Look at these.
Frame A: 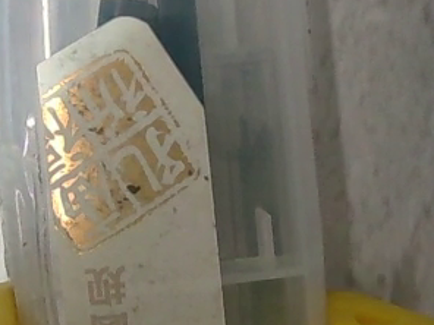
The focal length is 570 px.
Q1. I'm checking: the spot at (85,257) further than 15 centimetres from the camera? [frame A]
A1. No

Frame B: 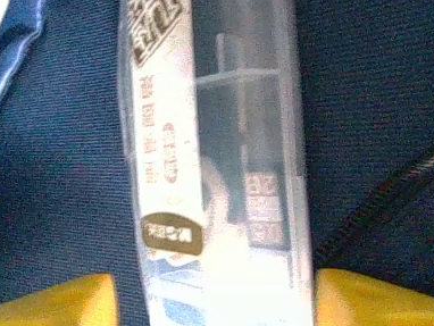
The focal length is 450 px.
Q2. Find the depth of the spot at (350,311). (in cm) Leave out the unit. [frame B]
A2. 7.6

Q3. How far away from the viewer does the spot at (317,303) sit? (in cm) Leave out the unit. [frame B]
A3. 9.4

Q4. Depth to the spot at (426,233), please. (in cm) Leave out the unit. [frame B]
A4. 8.6

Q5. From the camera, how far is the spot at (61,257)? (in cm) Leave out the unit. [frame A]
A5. 8.1

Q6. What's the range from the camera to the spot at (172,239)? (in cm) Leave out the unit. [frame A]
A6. 7.8

